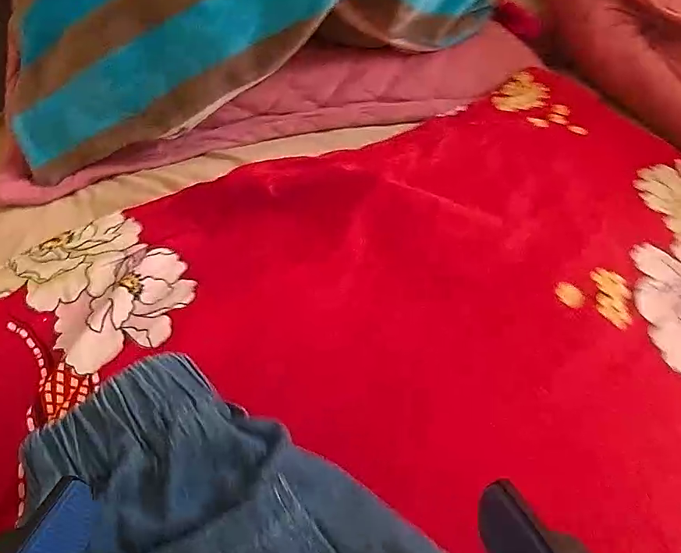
Input: Say the depth of the spot at (118, 51). I need it in centimetres. Answer in JSON.
Output: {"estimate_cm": 33}
Input: Estimate depth: the spot at (225, 380). I need it in centimetres. Answer in JSON.
Output: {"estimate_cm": 23}
Input: nearer the camera? the spot at (452, 32) or the spot at (611, 197)
Answer in JSON.
Output: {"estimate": "spot at (611, 197)"}
Input: Estimate the camera's range to the spot at (618, 10). I need it in centimetres. Answer in JSON.
Output: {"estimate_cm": 50}
Input: Along the optical axis, what's the offset from the spot at (501, 456) to the spot at (489, 119), in centimetres? Answer in JSON.
Output: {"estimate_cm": 25}
Input: Now find how far the spot at (618, 10) is from the spot at (452, 32). I need it in centimetres. Answer in JSON.
Output: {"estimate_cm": 27}
